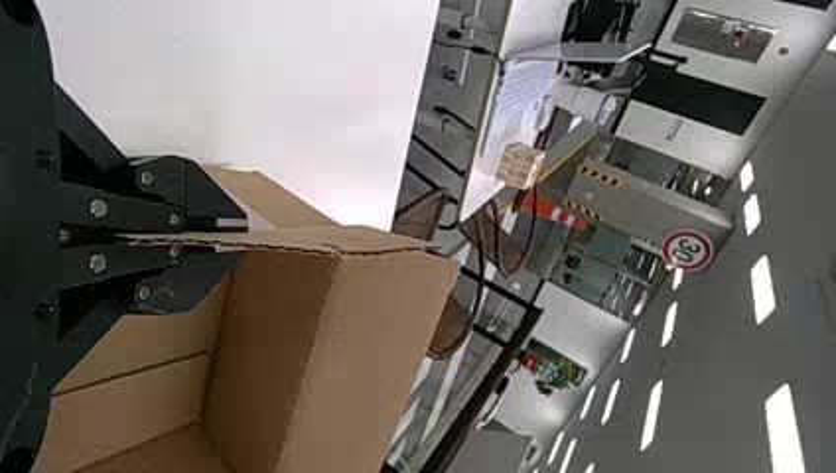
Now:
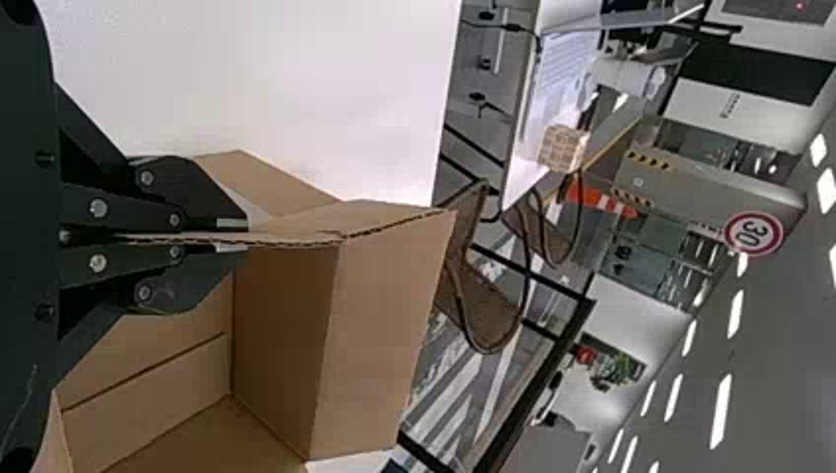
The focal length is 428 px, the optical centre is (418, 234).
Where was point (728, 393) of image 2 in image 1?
[659, 399]
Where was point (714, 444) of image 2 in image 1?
[644, 446]
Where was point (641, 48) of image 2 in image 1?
[596, 75]
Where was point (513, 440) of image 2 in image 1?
[458, 443]
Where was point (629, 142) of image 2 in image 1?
[583, 158]
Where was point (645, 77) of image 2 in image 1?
[598, 104]
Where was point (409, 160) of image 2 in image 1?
[374, 178]
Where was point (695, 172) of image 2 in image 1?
[640, 189]
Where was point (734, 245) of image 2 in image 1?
[671, 260]
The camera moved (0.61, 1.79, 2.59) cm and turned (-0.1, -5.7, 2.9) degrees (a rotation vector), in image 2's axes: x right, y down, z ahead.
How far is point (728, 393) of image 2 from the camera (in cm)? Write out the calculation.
Same point in image 1: (659, 399)
Lens distortion: small
Corrected for the turn = (659, 399) rotated by (0.1, 5.7, -2.9) degrees = (727, 395)
Shift in y = 395 − 393 = 2 px, too small to triangulate
Estimated depth ≈ 545.5 cm
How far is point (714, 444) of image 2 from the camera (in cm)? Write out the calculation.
Same point in image 1: (644, 446)
Lens distortion: small
Corrected for the turn = (644, 446) rotated by (0.1, 5.7, -2.9) degrees = (713, 445)
Shift in x = 713 − 714 = -1 px, too small to triangulate
Estimated depth ≈ 506.3 cm
